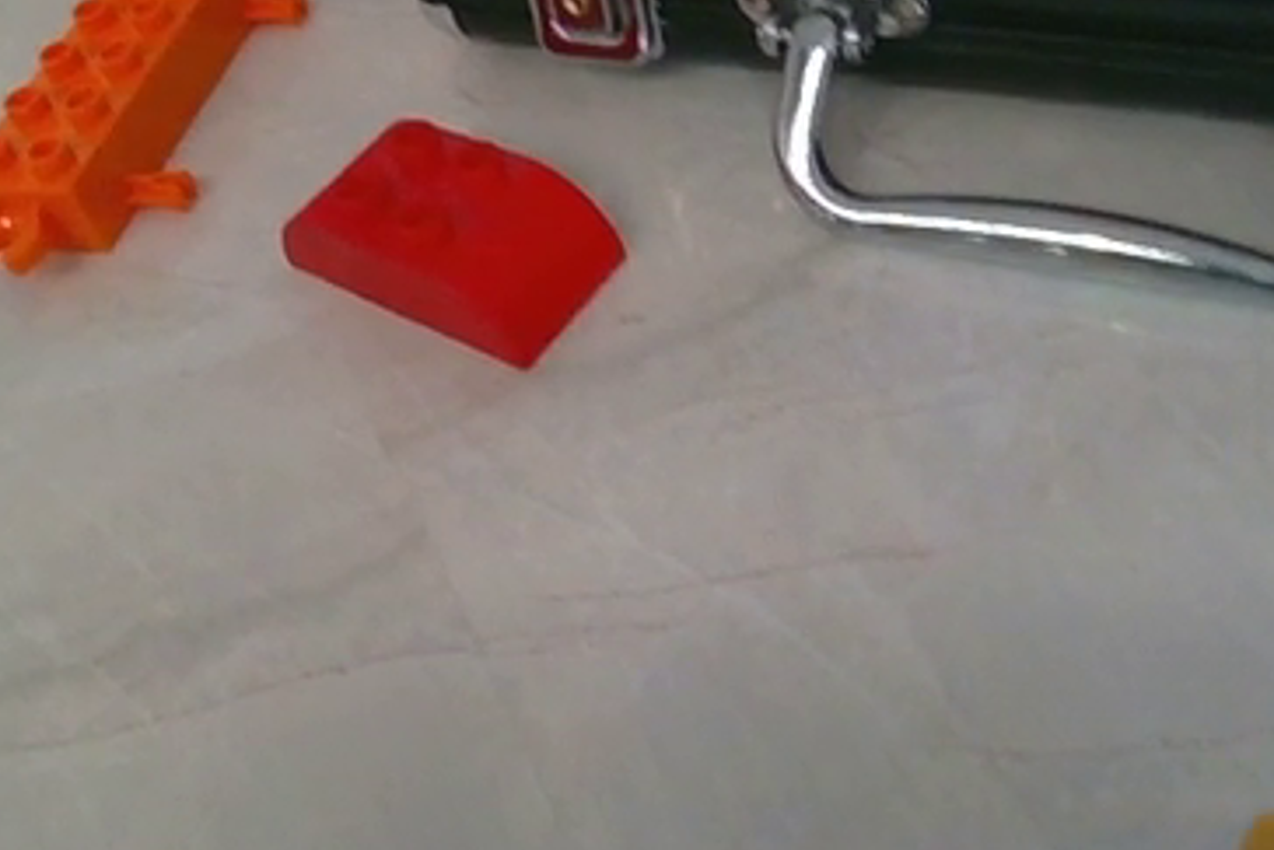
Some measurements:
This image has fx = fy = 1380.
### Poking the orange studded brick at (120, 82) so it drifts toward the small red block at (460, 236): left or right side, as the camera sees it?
Left

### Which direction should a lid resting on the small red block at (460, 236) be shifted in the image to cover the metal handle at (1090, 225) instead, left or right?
Right

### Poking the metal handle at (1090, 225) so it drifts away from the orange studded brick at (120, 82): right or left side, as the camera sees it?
Left

